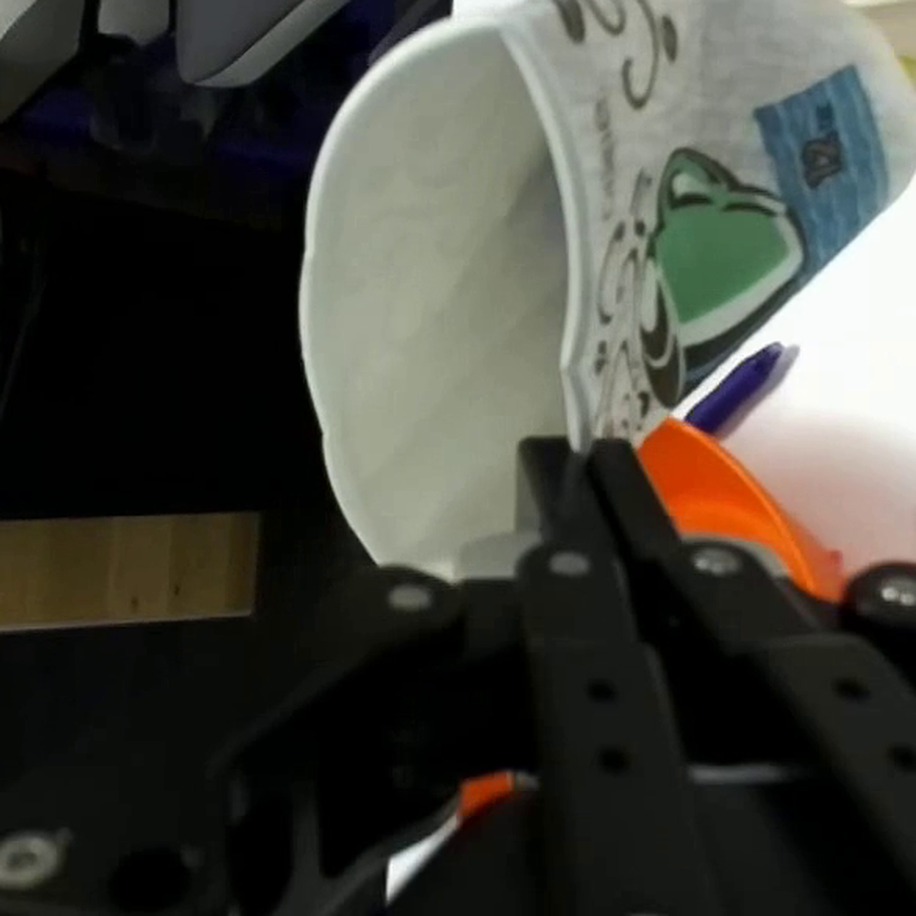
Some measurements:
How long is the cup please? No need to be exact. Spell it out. Eleven centimetres.
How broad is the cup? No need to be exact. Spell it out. Seven centimetres.
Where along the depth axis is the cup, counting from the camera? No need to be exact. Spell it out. Sixteen centimetres.
